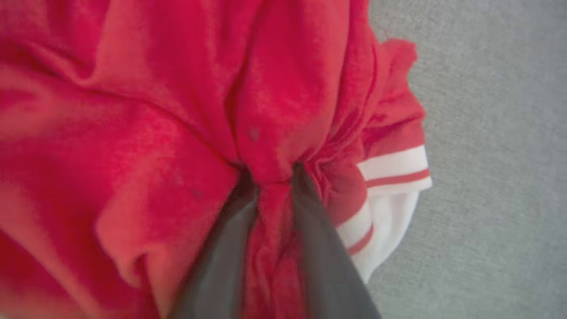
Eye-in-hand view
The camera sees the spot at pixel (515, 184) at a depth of 4 inches.
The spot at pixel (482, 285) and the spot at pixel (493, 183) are 2 inches apart.
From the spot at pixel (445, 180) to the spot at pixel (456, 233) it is 1 inch.
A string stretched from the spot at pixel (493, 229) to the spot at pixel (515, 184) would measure 1 inch.
